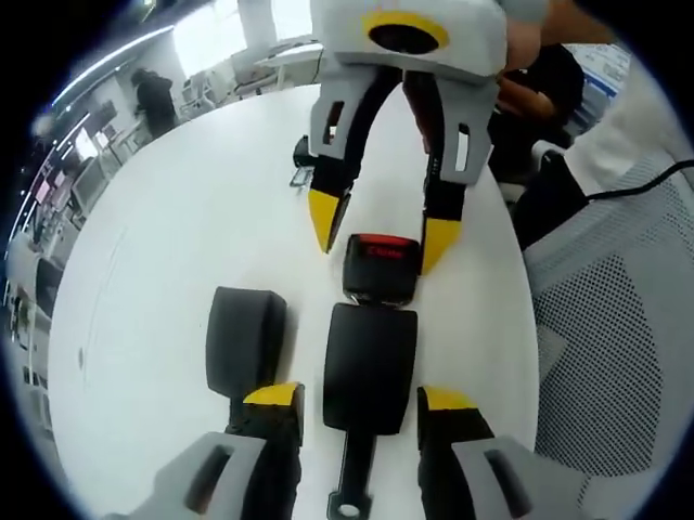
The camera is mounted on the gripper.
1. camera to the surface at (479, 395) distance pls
About 12.5 centimeters from the camera.
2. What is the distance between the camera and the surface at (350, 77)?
I'd say 9.6 centimeters.
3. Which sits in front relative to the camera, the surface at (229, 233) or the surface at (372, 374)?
Looks like the surface at (372, 374).
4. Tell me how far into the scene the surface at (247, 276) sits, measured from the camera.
Close to 17.2 centimeters.
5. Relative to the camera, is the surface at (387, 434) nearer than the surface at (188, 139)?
Yep.
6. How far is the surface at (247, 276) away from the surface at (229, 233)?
5.7 centimeters
